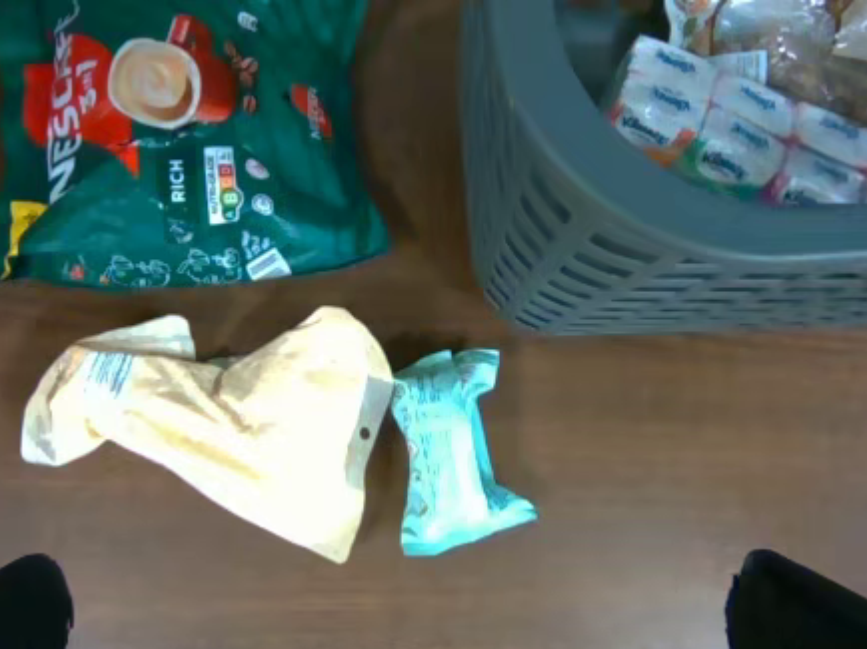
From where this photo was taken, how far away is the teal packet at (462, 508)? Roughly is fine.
377 mm
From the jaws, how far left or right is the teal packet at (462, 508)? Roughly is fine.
right: 23 mm
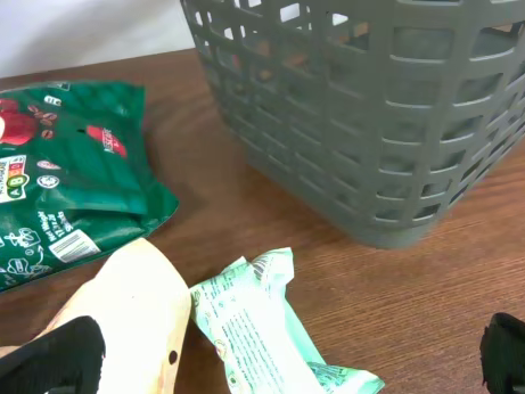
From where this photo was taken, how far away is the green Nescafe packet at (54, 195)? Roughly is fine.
247 mm
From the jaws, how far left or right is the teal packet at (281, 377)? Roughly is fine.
left: 10 mm
